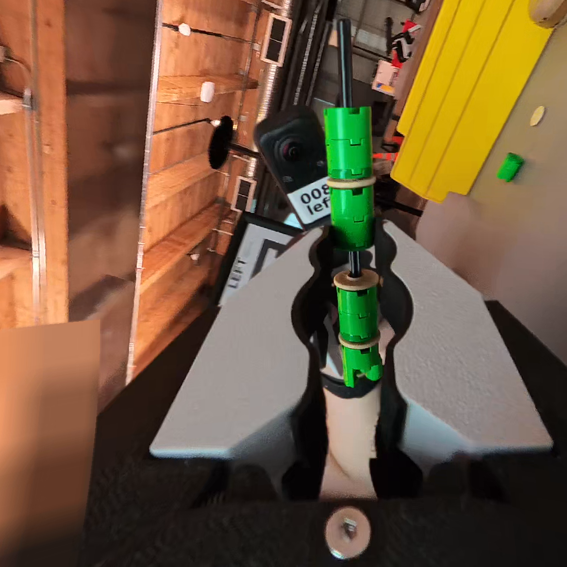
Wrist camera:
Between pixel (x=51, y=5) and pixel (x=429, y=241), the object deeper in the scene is pixel (x=51, y=5).
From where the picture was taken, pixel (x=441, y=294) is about 3.6 inches away.
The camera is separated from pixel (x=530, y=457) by 2.3 inches.
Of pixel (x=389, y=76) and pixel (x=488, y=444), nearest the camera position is pixel (x=488, y=444).
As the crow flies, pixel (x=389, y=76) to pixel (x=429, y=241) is 157.1 inches.
